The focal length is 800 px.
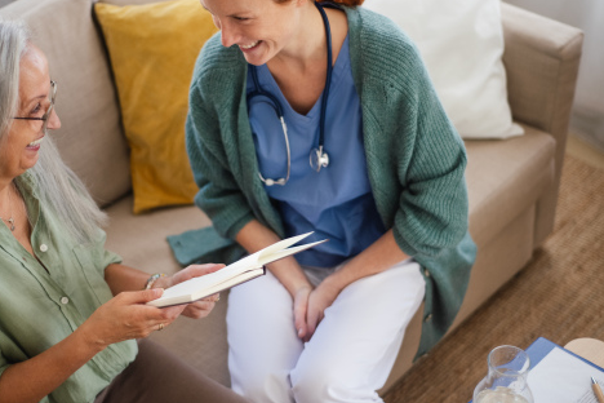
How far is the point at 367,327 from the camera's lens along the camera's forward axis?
159 cm

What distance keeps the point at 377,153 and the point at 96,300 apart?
61 cm

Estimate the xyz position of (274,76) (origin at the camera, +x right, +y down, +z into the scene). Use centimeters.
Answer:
(-6, -25, 163)

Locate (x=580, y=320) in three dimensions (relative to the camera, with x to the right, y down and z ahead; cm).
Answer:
(77, 33, 221)

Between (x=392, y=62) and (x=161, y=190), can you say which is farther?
(x=161, y=190)

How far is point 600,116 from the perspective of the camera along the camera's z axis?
2818mm

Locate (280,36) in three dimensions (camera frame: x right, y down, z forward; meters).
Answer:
(-0.04, -0.30, 1.46)

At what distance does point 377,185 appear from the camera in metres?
1.62

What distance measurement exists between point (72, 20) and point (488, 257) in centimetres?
121

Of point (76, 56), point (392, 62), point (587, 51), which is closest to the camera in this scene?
point (392, 62)

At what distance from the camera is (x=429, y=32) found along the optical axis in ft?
6.77

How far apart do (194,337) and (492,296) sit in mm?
974

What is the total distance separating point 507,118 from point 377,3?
1.52 feet

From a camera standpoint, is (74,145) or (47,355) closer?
(47,355)

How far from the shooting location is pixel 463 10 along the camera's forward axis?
2.06m

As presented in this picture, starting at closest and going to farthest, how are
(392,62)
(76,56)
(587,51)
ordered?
(392,62) < (76,56) < (587,51)

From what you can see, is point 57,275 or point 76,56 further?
point 76,56

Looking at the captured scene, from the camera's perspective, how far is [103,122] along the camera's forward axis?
1.98 m

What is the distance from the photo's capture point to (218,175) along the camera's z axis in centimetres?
176

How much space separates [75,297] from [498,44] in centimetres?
127

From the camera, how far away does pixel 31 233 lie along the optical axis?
1.40 m

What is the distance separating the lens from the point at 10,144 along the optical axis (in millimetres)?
1257

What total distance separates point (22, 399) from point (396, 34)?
37.0 inches
